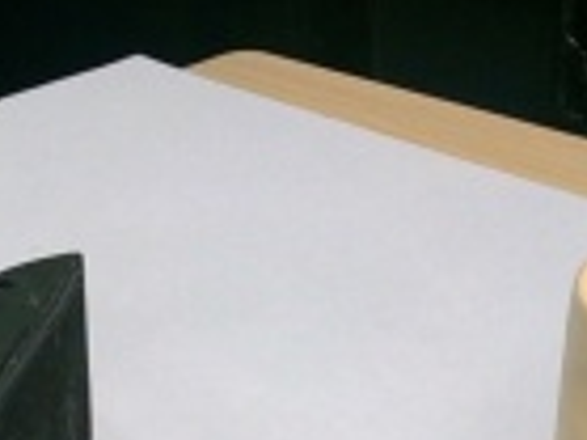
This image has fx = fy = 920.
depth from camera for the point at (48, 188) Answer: It's roughly 19.8 in from the lens.
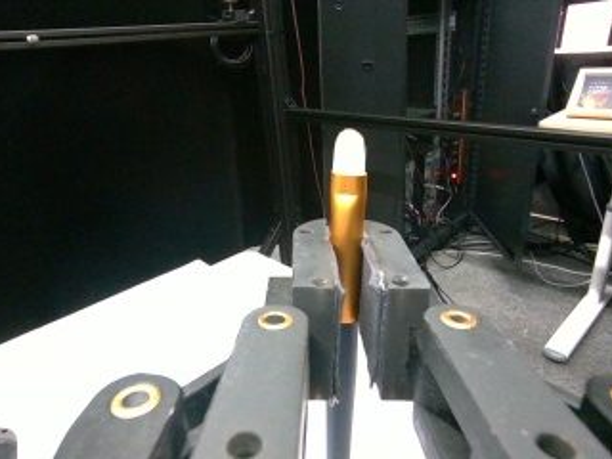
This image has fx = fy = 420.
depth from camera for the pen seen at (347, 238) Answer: It's roughly 3.8 in from the lens.
